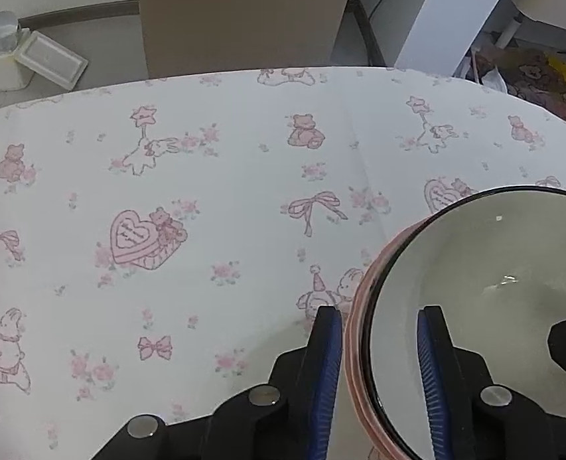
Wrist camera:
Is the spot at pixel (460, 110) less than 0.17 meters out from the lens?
No.
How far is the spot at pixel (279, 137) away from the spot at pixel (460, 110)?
0.149 meters.
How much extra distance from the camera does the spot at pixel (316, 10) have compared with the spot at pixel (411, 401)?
0.780 meters.
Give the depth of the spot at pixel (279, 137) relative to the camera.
0.258 meters.
